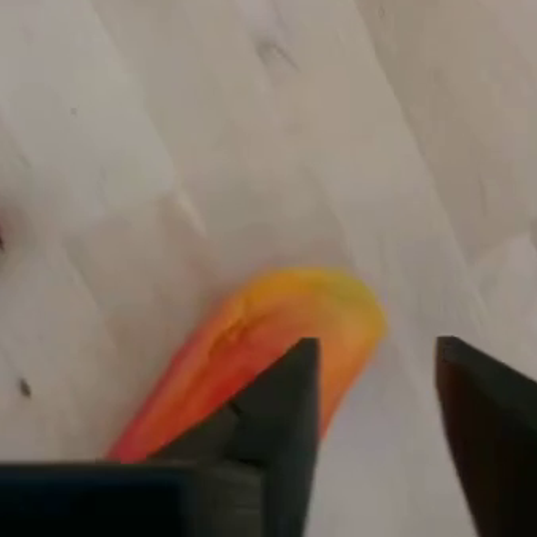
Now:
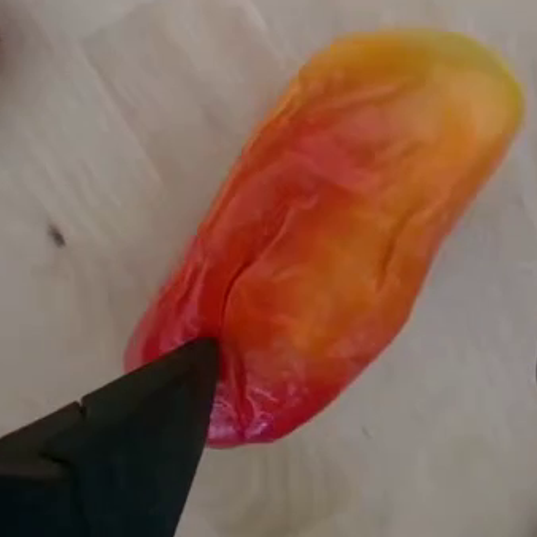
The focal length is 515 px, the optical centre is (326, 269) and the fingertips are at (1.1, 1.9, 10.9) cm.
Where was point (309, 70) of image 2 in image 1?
[248, 290]
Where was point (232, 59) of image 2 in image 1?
[178, 258]
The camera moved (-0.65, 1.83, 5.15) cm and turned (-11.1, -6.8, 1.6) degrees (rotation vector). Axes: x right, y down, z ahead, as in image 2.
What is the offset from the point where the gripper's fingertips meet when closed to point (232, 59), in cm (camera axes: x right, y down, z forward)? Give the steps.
In image 1: (178, 258)
Lens distortion: small
Without the rotation = (178, 258) rotated by (11.1, 6.8, -1.6) degrees = (238, 161)
Parallax in y = 161 - 59 = 102 px
Pixels from centre = 161 - 269 = -108 px
Depth = (focal length * move down - pixels from centre * move ahead) / parallax = (515 * 1.83 - (-108) * 5.15) / 102 = (942.45 - (-556.2)) / 102 = 1498.65 / 102 = 14.7 cm
Right of the camera = (x - centre x) * depth / focal length = (232 - 326) * 14.7 / 515 = -2.7 cm
Down from the camera = (y - centre y) * depth / focal length = (59 - 269) * 14.7 / 515 = -6.0 cm
Offset = (right, down, depth) - fingertips = (-2.7, -6.0, 14.7) - (1.1, 1.9, 10.9) = (-3.8, -7.9, 3.8) cm
Between the fingers? no
